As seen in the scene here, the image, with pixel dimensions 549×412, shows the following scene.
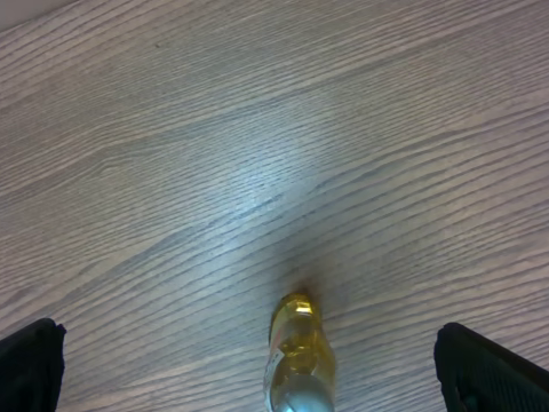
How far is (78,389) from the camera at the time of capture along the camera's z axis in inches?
13.59

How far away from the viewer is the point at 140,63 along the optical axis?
0.355 m

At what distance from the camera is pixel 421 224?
0.342m

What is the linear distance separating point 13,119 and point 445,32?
426mm

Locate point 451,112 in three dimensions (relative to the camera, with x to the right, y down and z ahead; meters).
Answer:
(0.162, -0.086, 0.346)

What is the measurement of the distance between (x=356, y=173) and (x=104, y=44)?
0.275 metres

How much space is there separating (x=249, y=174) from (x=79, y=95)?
187 millimetres

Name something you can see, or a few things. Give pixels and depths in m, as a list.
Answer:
- yellow bottle (299,355): 0.210 m

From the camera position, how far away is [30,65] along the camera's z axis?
35.7 centimetres

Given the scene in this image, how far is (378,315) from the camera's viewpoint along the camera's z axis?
340 millimetres

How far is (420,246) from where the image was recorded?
34.2 cm

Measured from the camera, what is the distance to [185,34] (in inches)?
13.95

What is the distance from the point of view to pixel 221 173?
13.73 inches

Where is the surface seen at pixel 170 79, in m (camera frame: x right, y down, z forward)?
(-0.100, -0.122, 0.353)

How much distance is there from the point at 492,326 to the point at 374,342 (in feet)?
0.345
